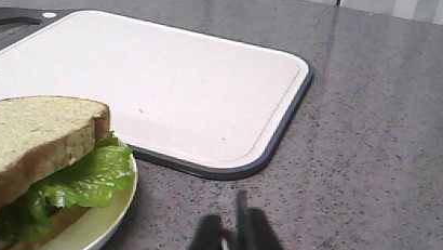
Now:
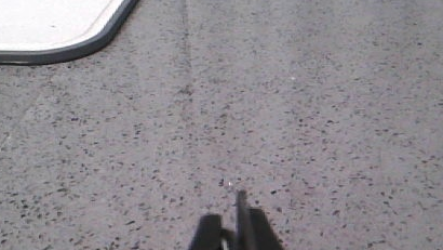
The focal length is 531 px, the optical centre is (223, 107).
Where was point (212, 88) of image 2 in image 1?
[350, 246]
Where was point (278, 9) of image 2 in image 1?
[421, 155]
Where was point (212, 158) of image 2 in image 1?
out of view
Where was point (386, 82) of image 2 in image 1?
out of view
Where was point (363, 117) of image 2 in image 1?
out of view
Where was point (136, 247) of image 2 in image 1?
out of view
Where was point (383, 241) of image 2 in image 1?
out of view
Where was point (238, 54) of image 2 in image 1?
[378, 208]
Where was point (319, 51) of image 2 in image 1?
out of view
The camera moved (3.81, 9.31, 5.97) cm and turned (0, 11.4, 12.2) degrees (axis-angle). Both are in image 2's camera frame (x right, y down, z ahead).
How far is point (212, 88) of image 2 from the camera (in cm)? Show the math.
Match in image 1: (350, 246)
Lens distortion: small
With the camera's turn undone = (350, 246) rotated by (0, -11.4, -12.2) degrees = (268, 224)
Parallax in y = 224 − 88 = 136 px
Pixels from centre = 224 − 107 = 117 px
Depth = (focal length × move down − pixels from centre × move ahead) / parallax = (531 × 9.31 − 117 × 5.97) / 136 = (4943.61 − 698.49) / 136 = 4245.12 / 136 = 31.2 cm
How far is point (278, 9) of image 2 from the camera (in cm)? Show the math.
Match in image 1: (421, 155)
Lens distortion: small
With the camera's turn undone = (421, 155) rotated by (0, -11.4, -12.2) degrees = (314, 123)
Parallax in y = 123 − 9 = 114 px
Pixels from centre = 123 − 107 = 16 px
Depth = (focal length × move down − pixels from centre × move ahead) / parallax = (531 × 9.31 − 16 × 5.97) / 114 = (4943.61 − 95.52) / 114 = 4848.09 / 114 = 42.5 cm
